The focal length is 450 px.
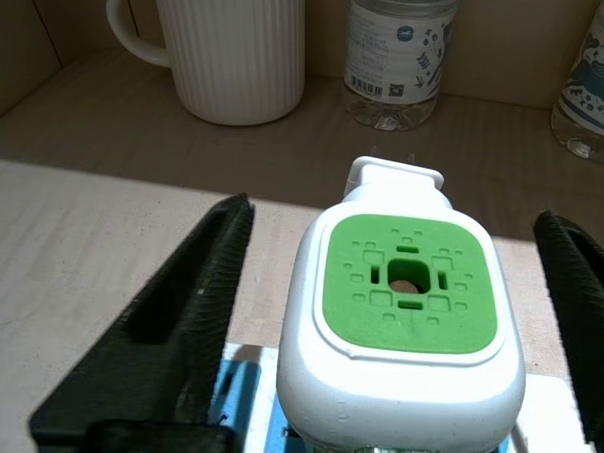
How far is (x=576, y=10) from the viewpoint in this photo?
284 mm

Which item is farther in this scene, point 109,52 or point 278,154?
point 109,52

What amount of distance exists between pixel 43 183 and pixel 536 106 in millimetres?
339

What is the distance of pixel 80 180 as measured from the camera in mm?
283

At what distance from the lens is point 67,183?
281 mm

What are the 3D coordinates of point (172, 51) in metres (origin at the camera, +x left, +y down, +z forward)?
(0.078, -0.107, 0.289)

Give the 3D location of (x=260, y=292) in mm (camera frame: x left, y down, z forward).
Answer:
(19, 32, 221)

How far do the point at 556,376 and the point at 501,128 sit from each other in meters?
0.193

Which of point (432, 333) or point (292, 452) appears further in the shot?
point (292, 452)

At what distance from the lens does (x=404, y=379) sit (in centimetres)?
7.6

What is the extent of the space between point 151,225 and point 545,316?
0.209 m

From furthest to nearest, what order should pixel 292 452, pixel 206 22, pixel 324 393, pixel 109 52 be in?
pixel 109 52 > pixel 206 22 > pixel 292 452 > pixel 324 393

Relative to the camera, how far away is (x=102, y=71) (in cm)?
36.4

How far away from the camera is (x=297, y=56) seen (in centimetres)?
29.7

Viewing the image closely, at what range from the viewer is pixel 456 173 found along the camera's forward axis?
0.915 ft

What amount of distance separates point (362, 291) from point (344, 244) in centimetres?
1.3

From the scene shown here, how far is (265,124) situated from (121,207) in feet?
0.356

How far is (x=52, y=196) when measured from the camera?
27.4 centimetres

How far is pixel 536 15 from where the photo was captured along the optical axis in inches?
11.50

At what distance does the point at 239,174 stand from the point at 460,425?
22.9 centimetres

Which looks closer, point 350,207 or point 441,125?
point 350,207

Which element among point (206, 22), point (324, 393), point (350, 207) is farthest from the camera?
point (206, 22)

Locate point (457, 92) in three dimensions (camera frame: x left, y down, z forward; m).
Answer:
(-0.121, -0.104, 0.341)
